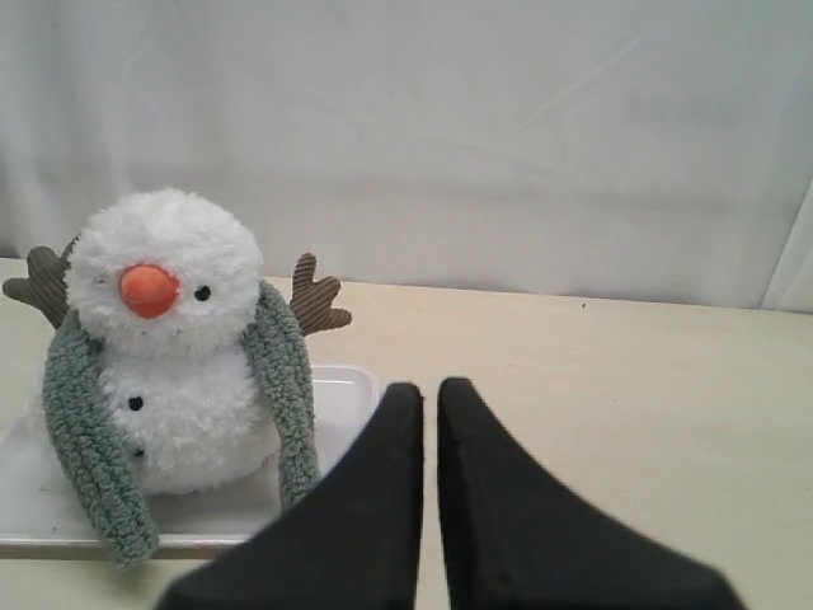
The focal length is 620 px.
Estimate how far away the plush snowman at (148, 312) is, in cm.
36.9
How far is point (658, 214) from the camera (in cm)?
68.3
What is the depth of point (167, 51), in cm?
64.4
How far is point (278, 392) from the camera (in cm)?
36.9
